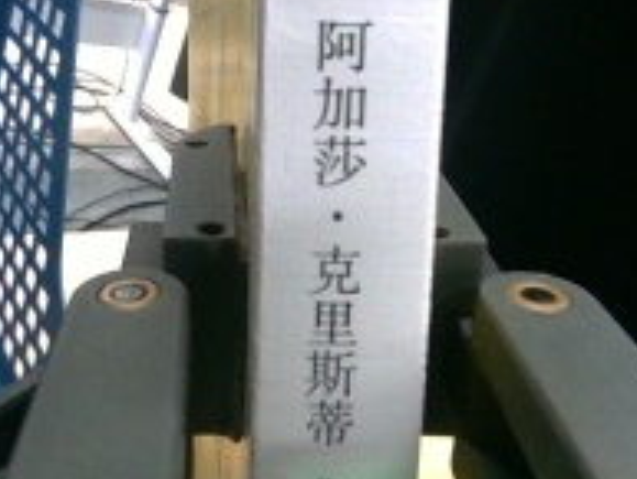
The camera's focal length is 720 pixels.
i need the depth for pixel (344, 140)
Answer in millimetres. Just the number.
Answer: 69
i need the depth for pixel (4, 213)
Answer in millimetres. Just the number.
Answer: 381
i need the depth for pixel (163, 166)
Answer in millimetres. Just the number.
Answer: 1974
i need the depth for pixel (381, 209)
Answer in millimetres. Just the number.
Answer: 71
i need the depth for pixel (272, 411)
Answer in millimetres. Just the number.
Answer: 75
